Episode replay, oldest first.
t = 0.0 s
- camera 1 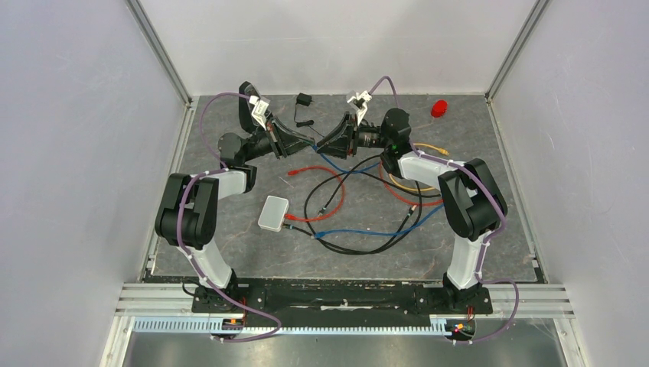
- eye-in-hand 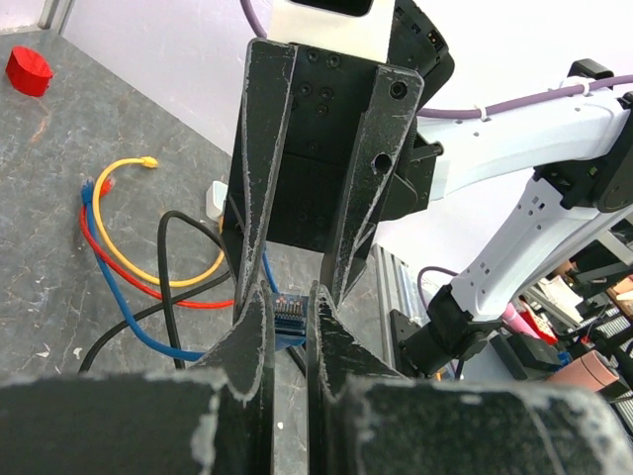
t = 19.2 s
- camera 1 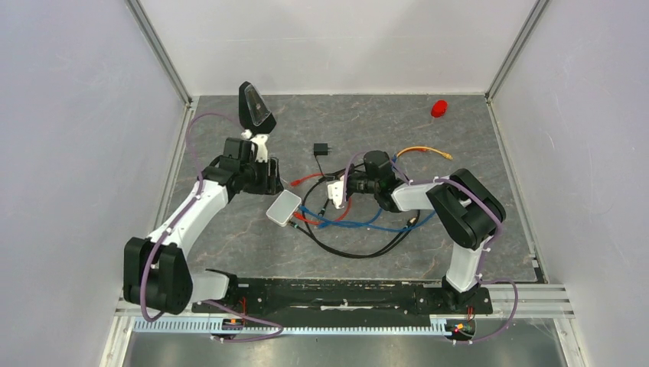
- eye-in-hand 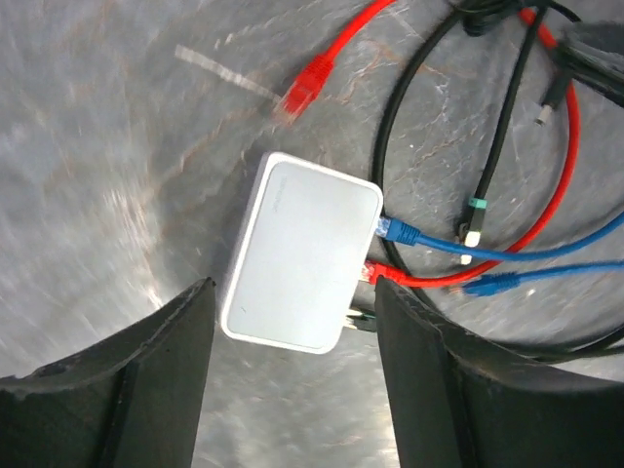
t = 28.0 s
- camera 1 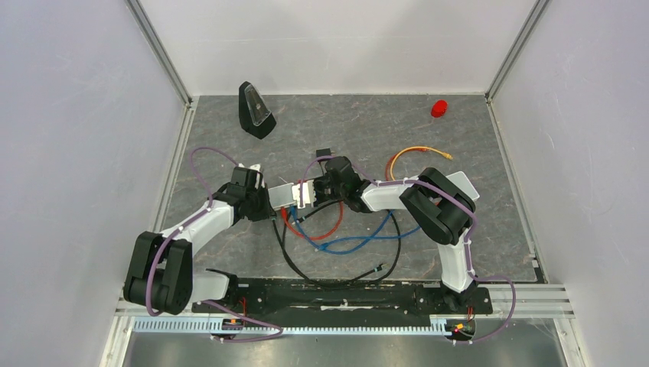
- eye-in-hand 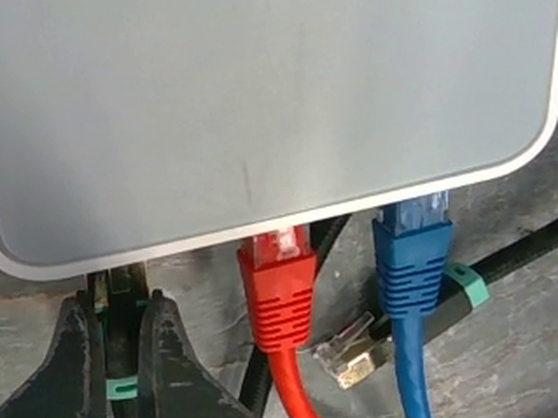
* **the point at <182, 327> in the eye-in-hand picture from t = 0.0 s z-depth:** 43.3 cm
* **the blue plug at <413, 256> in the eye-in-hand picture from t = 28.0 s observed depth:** 15.6 cm
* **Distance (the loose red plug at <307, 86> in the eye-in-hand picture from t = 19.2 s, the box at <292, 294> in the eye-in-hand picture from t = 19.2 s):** 11.2 cm
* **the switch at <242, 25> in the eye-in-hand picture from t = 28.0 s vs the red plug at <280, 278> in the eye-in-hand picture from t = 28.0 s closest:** the switch
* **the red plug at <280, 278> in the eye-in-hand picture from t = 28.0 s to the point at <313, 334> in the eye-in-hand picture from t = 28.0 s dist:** 5.0 cm
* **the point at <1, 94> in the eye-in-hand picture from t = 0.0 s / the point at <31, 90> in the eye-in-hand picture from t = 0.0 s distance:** 3.8 cm
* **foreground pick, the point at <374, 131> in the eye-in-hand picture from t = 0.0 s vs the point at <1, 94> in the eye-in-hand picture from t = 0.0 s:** the point at <374, 131> in the eye-in-hand picture from t = 0.0 s
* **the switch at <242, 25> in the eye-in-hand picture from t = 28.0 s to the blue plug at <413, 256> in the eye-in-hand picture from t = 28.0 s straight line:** 6.4 cm
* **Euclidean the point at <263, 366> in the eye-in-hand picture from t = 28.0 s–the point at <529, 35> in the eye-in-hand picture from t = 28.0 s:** 9.2 cm
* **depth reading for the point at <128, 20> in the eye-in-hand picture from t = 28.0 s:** 10.8 cm
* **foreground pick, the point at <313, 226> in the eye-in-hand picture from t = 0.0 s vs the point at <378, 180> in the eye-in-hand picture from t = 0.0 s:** the point at <378, 180> in the eye-in-hand picture from t = 0.0 s
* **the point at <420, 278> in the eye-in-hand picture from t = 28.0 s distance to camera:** 16.0 cm
